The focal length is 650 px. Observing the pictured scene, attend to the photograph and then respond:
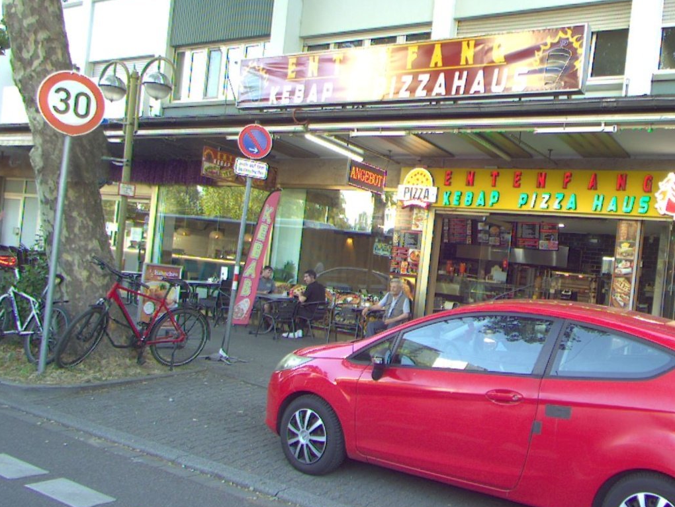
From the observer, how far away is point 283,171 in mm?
13534

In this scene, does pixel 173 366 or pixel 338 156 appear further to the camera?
pixel 338 156

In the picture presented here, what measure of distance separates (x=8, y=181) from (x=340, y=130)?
45.9 ft

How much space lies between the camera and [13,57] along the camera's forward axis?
7.30 metres

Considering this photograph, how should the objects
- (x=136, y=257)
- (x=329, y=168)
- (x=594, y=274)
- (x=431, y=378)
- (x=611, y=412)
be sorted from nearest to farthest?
(x=611, y=412), (x=431, y=378), (x=329, y=168), (x=594, y=274), (x=136, y=257)

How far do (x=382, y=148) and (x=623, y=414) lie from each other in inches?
321

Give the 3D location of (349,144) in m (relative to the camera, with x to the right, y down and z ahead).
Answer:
(0.24, -1.72, 10.98)

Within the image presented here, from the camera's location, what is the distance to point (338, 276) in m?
14.5

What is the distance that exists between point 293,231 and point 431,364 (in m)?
9.08

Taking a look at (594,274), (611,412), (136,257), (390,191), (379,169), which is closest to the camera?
(611,412)

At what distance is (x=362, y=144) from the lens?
36.7 feet

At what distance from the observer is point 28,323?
7747 mm

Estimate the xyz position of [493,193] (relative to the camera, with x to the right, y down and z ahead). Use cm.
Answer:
(253, -95, 1041)

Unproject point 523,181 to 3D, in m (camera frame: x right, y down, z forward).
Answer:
(2.96, -1.11, 10.15)

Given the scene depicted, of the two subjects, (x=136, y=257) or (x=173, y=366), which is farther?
(x=136, y=257)

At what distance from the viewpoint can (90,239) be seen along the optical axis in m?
7.72

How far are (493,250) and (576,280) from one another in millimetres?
2206

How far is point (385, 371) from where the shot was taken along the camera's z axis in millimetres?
4485

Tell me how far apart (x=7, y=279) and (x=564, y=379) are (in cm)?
665

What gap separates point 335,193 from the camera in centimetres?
1411

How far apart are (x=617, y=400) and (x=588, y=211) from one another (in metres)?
6.33

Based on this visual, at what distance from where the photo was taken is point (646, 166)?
9.01 m

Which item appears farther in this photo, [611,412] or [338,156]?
[338,156]
